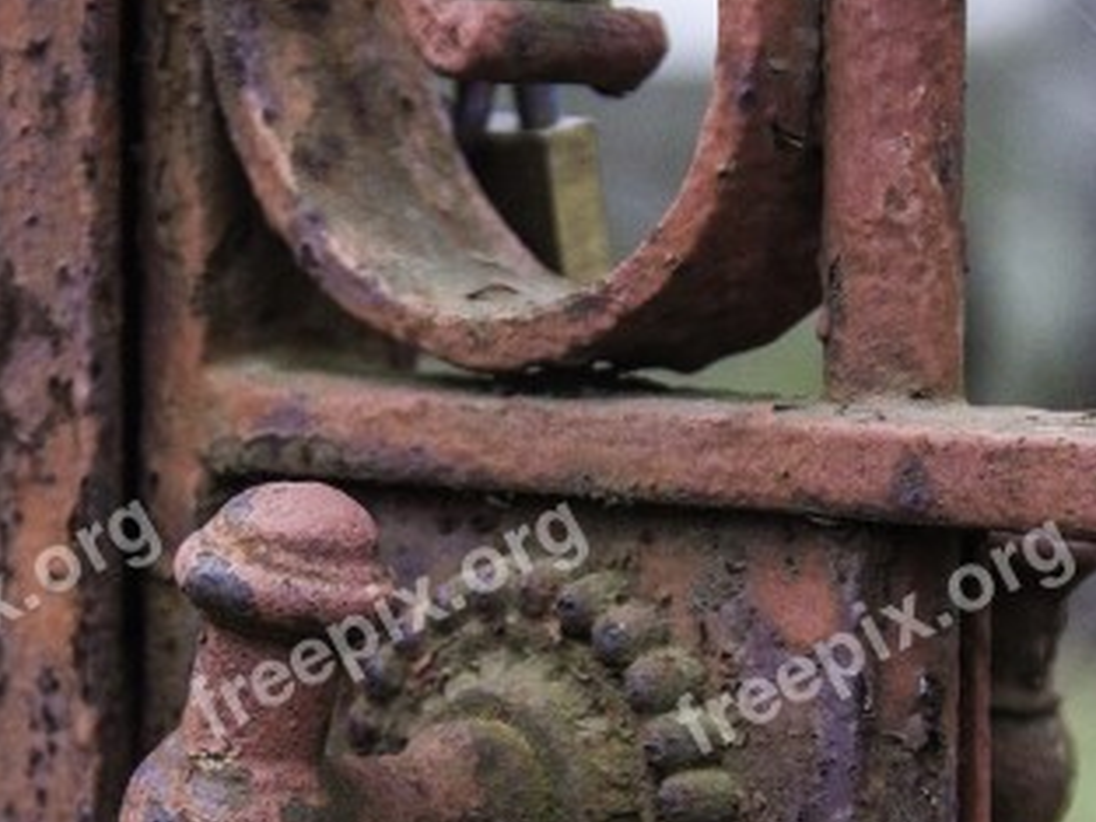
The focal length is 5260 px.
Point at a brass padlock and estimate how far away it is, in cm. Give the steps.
Position in the image: (540, 180)
Opposite edges: (484, 85), (600, 278)
Apparent size = sqrt((600 - 484)^2 + (278 - 85)^2) = 225 px
Physical size: about 3.9 cm
Distance from the camera = focal length * physical size / apparent size = 5260 * 3.9 / 225 = 91.2 cm
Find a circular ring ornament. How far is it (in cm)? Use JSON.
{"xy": [509, 19], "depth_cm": 77.3}
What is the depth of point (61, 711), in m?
0.83
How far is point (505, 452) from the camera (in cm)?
78.8
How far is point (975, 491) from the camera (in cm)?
73.8
